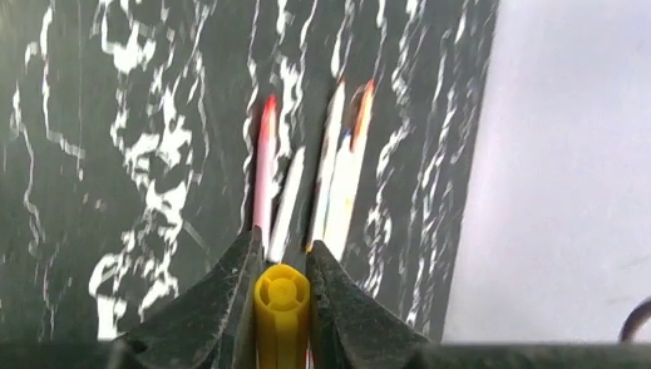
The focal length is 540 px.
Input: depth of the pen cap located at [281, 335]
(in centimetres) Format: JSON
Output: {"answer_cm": 11.1}
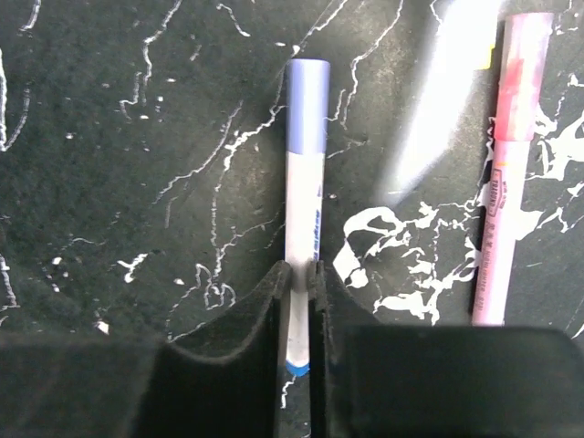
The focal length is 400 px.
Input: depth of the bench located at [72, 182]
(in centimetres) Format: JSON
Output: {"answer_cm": 15.6}
